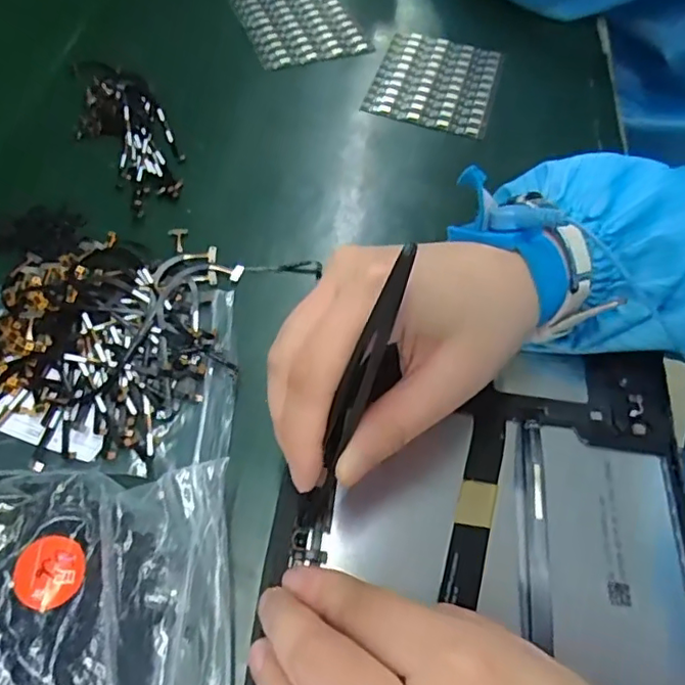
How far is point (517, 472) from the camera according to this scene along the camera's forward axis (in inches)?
9.60

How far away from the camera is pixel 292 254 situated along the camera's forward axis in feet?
1.047

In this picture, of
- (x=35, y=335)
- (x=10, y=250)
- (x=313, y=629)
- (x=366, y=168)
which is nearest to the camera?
(x=313, y=629)

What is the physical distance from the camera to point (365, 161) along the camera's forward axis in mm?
364

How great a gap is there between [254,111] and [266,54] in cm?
6.5

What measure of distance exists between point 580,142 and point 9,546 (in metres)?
0.386

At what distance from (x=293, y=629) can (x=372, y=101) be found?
0.399 metres

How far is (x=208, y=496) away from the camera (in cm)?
22.9

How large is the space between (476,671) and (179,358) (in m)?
0.185

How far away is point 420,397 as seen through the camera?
7.79 inches

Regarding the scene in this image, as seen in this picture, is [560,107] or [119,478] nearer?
[119,478]

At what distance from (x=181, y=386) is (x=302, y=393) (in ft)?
0.360

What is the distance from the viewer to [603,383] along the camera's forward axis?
263 millimetres

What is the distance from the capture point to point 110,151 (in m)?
0.355

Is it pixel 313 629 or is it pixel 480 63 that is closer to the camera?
pixel 313 629

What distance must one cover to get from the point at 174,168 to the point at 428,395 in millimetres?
233

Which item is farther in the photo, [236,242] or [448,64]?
[448,64]

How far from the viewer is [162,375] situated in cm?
27.6

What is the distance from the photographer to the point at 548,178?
0.891 feet

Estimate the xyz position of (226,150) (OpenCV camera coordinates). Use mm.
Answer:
(-72, -119, 361)

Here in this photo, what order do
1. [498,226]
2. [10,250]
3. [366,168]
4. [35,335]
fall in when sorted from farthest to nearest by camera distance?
[366,168] > [10,250] > [35,335] > [498,226]

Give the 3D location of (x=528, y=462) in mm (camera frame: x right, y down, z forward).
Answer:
(75, 48, 243)

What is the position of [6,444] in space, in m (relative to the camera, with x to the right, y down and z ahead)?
(-0.146, 0.044, 0.259)
